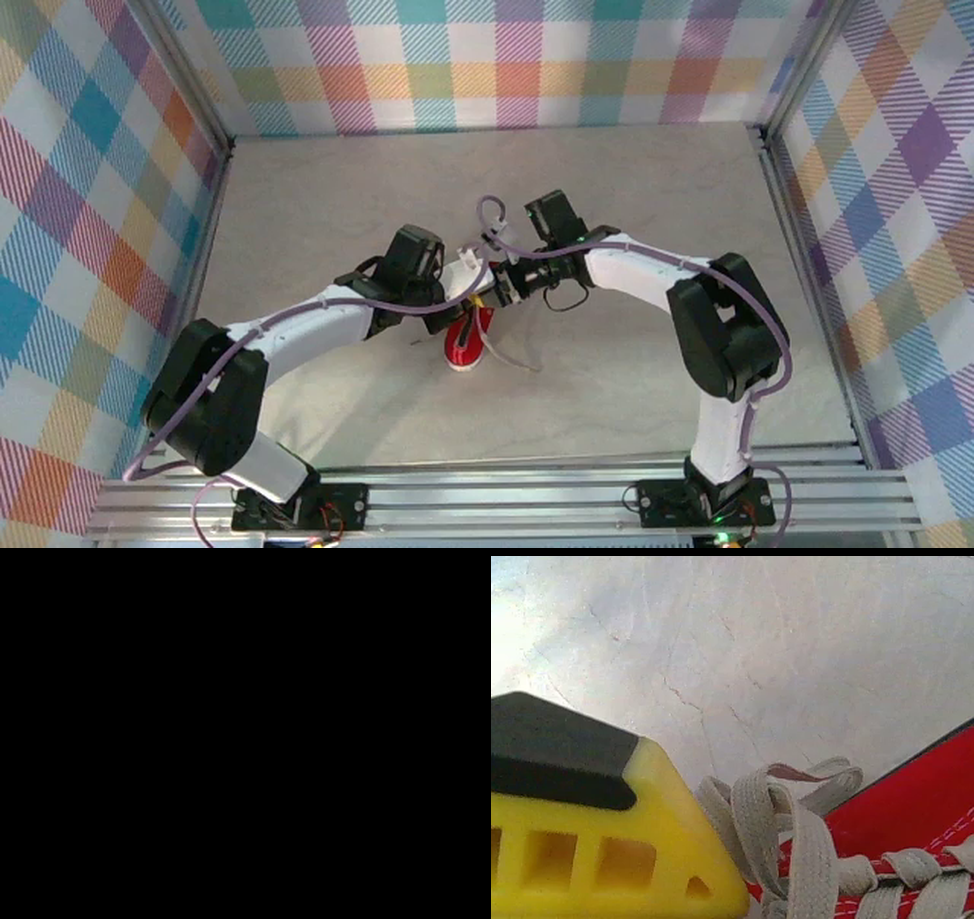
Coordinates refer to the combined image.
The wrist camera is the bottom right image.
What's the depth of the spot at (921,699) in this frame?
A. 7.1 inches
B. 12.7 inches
A

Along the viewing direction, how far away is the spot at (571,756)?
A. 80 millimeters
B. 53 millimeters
A

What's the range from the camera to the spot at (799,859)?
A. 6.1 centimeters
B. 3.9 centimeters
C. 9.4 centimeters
C

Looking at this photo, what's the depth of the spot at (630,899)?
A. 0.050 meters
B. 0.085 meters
B

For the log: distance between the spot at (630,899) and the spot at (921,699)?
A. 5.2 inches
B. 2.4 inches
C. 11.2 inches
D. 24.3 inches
A

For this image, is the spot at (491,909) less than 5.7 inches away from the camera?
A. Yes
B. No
A

